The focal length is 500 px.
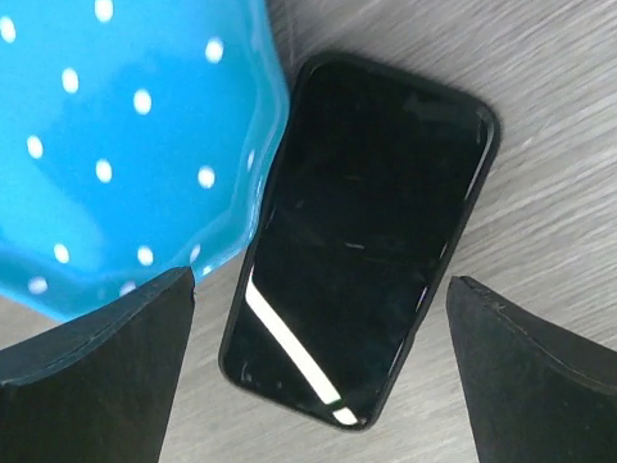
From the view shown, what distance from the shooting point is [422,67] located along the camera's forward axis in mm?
179

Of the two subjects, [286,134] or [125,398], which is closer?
[125,398]

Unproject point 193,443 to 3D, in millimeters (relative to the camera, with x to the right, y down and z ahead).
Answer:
(-59, 109, 261)

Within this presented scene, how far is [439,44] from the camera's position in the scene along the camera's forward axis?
0.175m

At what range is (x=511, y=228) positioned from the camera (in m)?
0.188

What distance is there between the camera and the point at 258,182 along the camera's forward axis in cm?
18.6

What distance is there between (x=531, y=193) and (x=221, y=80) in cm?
12.4

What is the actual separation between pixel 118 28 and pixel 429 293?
0.519 ft

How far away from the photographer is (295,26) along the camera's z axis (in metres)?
0.186

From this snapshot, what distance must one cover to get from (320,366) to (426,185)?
0.091 metres

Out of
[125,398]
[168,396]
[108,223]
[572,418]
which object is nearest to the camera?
[572,418]

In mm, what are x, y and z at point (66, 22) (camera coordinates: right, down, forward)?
(-96, -83, 200)

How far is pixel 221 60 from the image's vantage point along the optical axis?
7.41 inches

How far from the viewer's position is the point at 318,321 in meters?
0.211

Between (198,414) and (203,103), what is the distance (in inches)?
6.07

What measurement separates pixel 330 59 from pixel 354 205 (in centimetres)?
5.4

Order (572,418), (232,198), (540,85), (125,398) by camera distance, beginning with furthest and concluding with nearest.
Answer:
(232,198) → (540,85) → (125,398) → (572,418)

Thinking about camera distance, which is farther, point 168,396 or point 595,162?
point 595,162

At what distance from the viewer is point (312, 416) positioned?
0.739 feet

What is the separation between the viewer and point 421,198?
18.4 cm

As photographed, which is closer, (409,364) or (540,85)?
(540,85)

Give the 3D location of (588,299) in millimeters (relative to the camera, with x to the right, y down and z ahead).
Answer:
(108, 26, 189)

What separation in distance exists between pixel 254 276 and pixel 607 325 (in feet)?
0.464
